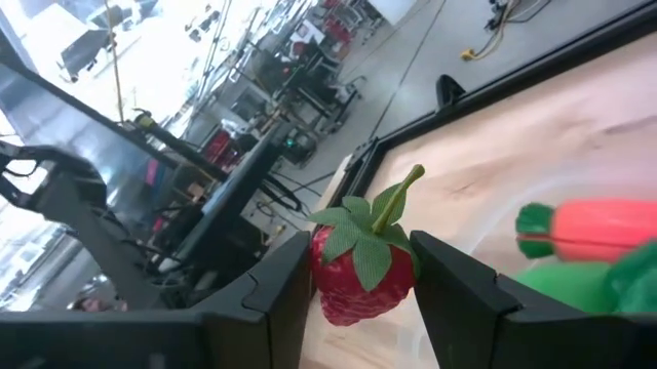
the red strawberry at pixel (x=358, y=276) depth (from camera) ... 0.09 m
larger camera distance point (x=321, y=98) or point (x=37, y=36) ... point (x=321, y=98)
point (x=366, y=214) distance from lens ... 0.10 m
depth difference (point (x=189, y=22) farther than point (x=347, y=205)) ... 4.07 m
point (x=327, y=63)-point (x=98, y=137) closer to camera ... point (x=98, y=137)
